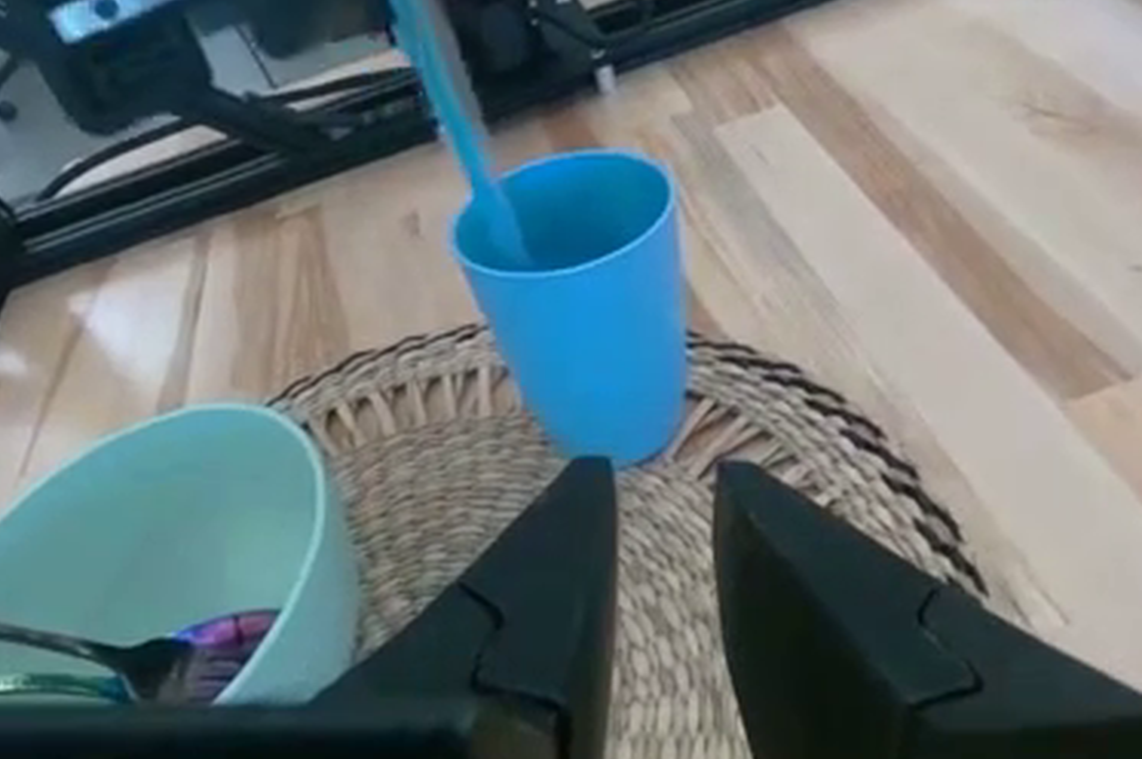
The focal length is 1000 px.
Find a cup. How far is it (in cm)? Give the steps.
Pixel: (586, 310)
Opposite edges: (484, 317), (680, 301)
Size in pixels = √((680 - 484)² + (317 - 301)²) = 197 px
Actual size ≈ 6.7 cm
Distance from the camera = focal length · actual size / size in pixels = 1000 · 6.7 / 197 = 34.0 cm
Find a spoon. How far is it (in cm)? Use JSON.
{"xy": [179, 671], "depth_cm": 31.2}
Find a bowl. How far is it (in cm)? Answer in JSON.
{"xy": [185, 527], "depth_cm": 35.9}
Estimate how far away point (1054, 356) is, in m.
0.379
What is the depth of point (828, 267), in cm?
45.7
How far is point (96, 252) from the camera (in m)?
0.675
